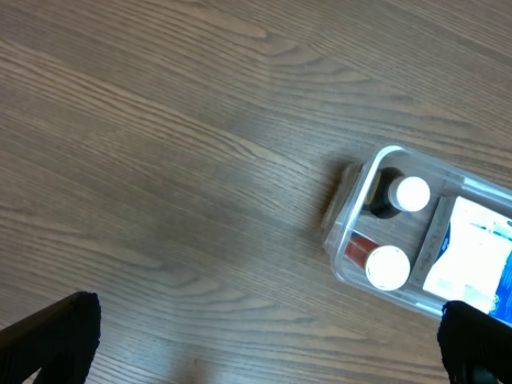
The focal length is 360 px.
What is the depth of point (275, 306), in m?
0.407
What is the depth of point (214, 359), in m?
0.402
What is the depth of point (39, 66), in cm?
37.8
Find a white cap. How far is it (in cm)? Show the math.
Position in the image: (388, 266)
Edge pixels: (365, 267), (410, 267)
Apparent size = 410 − 365 = 45 px
Real size ≈ 3.5 cm
Distance from the camera = focal length × real size / apparent size = 360 × 3.5 / 45 = 28.0 cm
